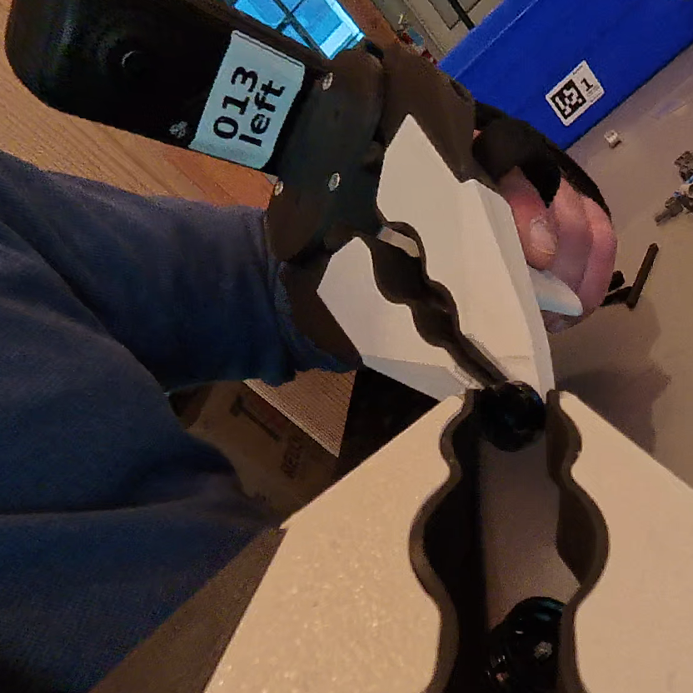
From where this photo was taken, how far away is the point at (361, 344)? The point at (361, 344) sits about 20.5 cm away.
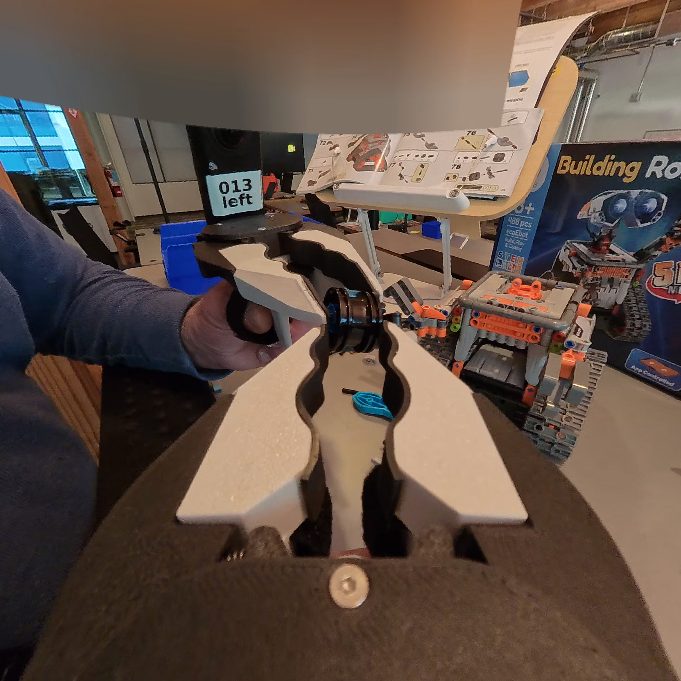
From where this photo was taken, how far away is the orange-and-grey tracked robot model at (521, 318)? The orange-and-grey tracked robot model at (521, 318) sits about 25.3 cm away.
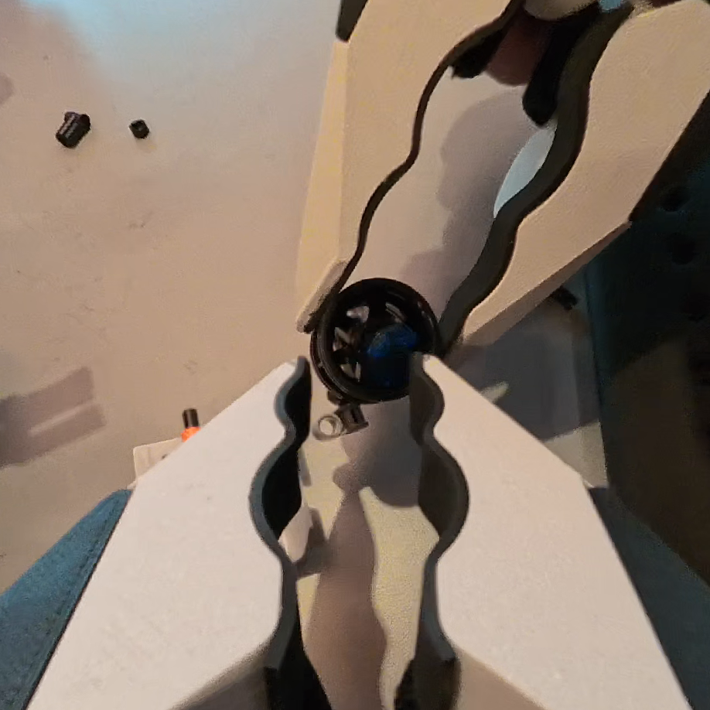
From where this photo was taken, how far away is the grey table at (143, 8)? The grey table at (143, 8) sits about 34.0 cm away.
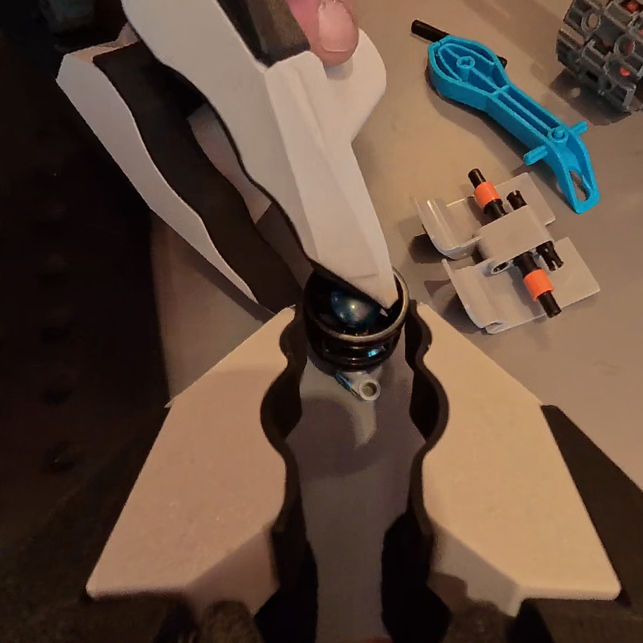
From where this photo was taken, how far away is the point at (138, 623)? The point at (138, 623) sits about 5.8 cm away.
